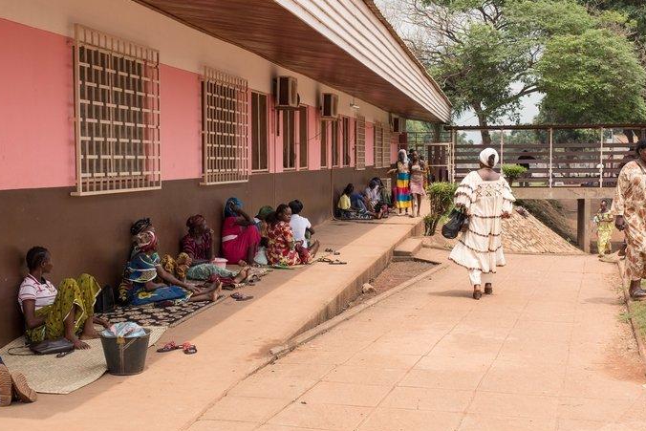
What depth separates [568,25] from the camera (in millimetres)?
31145

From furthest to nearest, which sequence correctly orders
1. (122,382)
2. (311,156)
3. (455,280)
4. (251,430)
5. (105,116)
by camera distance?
(311,156), (455,280), (105,116), (122,382), (251,430)

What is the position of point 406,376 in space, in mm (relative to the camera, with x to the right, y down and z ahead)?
(576, 1106, 5602)

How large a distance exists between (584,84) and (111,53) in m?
25.6

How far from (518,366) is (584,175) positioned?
66.7 feet

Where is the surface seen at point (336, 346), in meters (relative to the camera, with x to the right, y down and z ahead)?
(0.11, 1.06, 6.61)

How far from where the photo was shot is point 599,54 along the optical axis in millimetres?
29831

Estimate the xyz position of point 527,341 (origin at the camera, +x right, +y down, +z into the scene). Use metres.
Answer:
(1.71, 1.06, 6.81)

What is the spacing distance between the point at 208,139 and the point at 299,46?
5.55ft

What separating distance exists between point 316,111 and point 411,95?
8.49 ft

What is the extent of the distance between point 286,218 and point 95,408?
6.09 meters

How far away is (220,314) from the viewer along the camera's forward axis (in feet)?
24.4

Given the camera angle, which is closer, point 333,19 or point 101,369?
point 101,369

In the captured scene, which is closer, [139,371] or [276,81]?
[139,371]

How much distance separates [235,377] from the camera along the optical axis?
5.40 meters

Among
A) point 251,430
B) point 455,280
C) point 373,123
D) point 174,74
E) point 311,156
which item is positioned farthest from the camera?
point 373,123

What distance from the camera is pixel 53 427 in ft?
14.2

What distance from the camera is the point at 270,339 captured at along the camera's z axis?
6.47m

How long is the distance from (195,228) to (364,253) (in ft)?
11.2

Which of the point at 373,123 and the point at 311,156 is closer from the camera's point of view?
the point at 311,156

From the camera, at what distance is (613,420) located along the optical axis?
4.61 m

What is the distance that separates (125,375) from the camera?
544 centimetres

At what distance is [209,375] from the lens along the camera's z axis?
5.46 m
